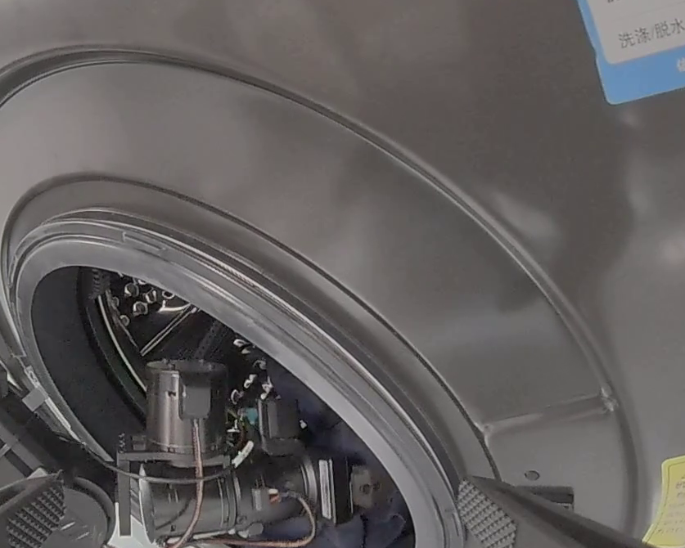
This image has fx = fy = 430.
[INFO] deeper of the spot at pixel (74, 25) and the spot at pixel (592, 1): spot at pixel (74, 25)
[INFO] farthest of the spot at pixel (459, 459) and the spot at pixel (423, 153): spot at pixel (459, 459)
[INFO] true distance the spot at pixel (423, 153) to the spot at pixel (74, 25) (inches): 4.3
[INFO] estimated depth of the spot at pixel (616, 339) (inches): 3.8
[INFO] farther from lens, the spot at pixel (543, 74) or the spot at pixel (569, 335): spot at pixel (569, 335)
